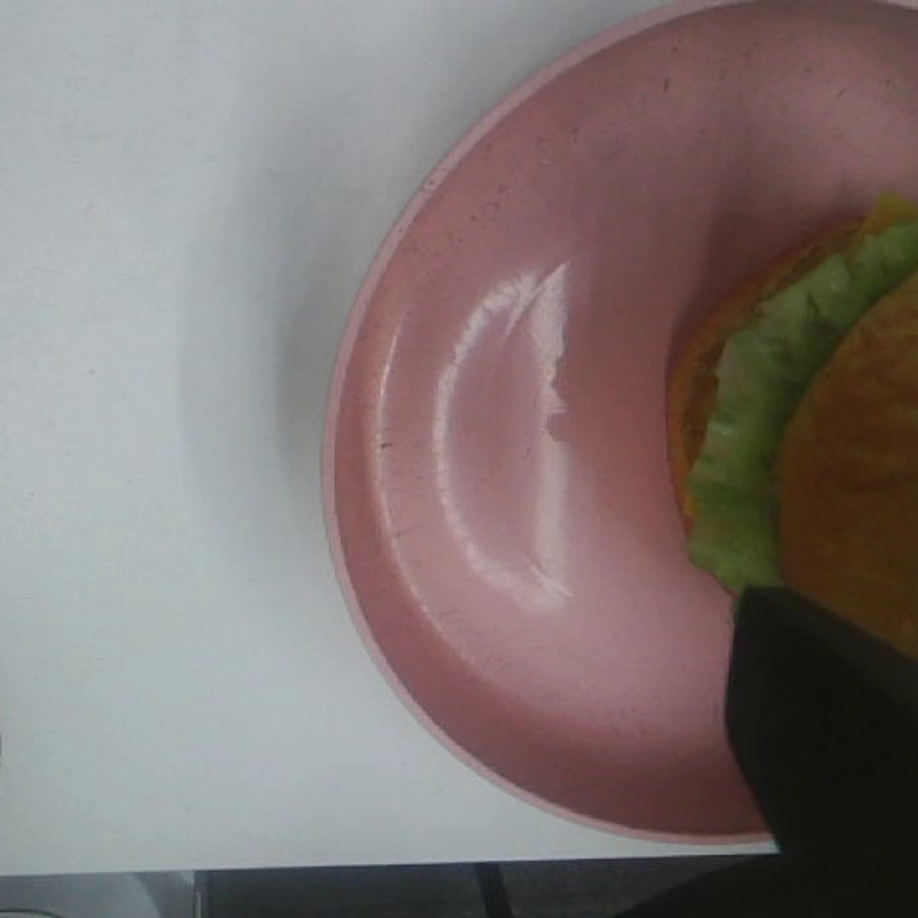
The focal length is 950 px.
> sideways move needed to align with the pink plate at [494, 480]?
Right: 4.1 cm
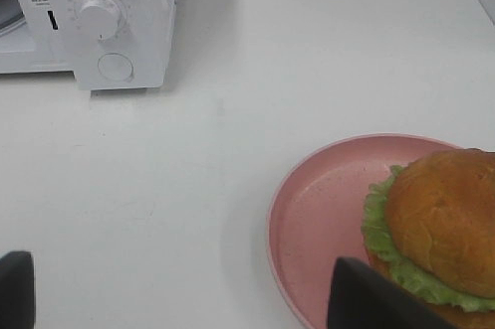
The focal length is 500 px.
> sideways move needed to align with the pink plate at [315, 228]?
Right: 10.7 cm
